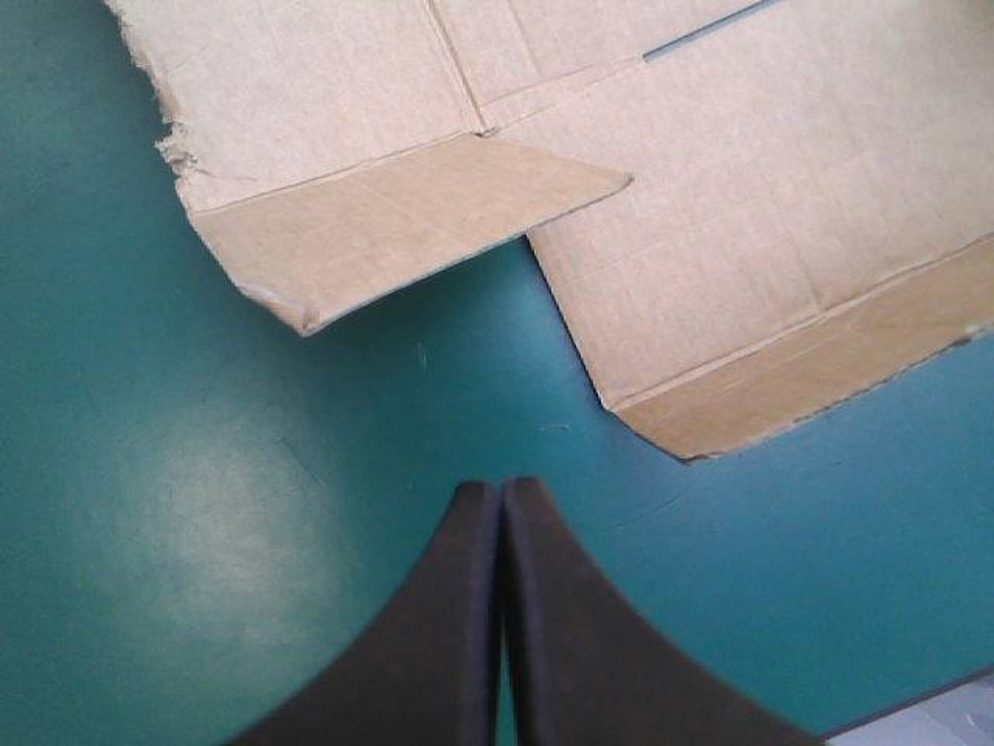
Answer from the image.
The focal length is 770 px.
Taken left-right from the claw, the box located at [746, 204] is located eighty-two millimetres right.
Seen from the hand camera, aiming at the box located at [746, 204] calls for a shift up.
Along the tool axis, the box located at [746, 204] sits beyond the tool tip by one hundred forty-six millimetres.
